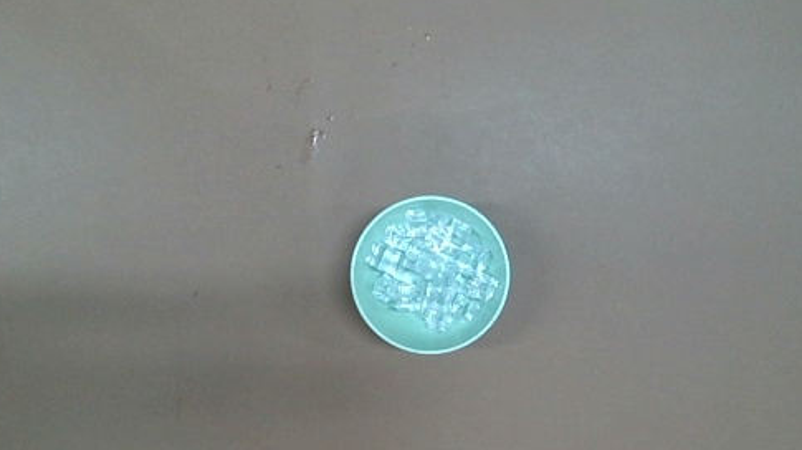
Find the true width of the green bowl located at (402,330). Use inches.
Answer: Approx. 5.4 inches
